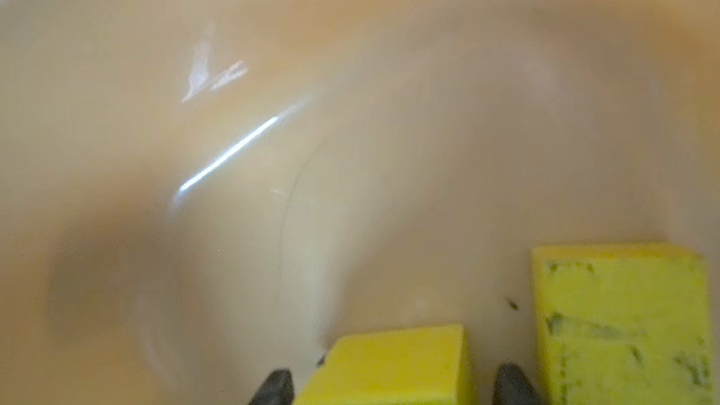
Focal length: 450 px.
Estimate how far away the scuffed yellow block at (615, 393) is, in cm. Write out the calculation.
Physical span ~ 3.0 cm
Endpoints: (548, 399), (715, 385)
Span in the image = sqrt((715 - 548)**2 + (399 - 385)**2) = 168 px
Depth = focal length * physical span / span in the image = 450 * 3.0 / 168 = 8.0 cm
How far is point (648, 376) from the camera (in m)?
0.083
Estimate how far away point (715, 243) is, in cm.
9.2
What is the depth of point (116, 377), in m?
0.105
